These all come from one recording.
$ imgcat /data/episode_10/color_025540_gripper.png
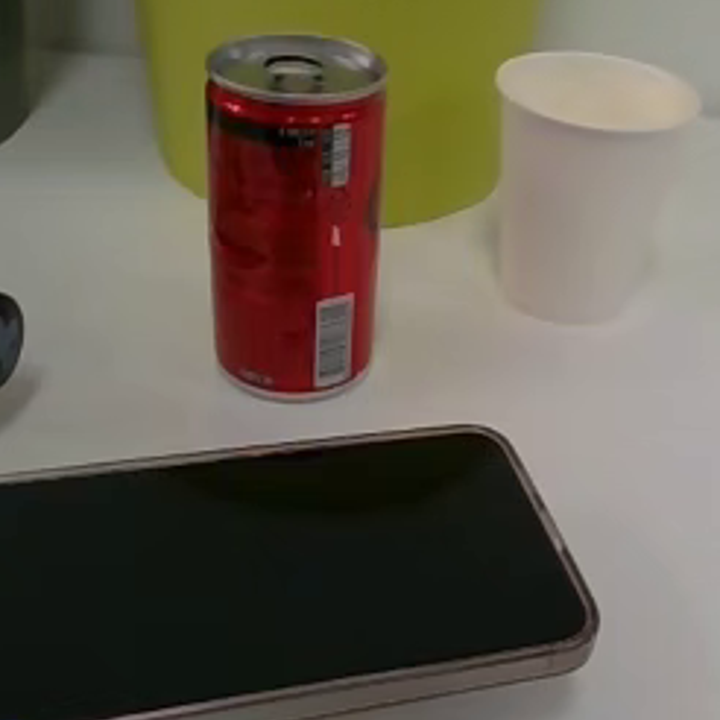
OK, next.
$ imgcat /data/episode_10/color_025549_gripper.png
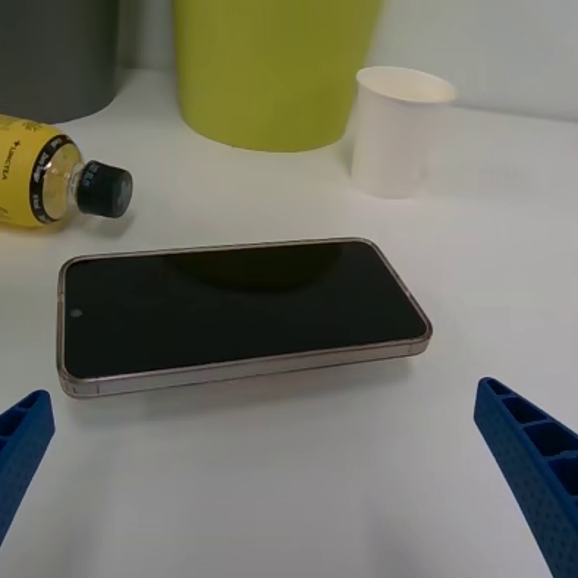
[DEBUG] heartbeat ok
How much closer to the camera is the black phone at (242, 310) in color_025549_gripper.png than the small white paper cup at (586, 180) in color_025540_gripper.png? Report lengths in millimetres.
128 mm.
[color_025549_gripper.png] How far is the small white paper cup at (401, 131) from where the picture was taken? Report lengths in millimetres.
398 mm.
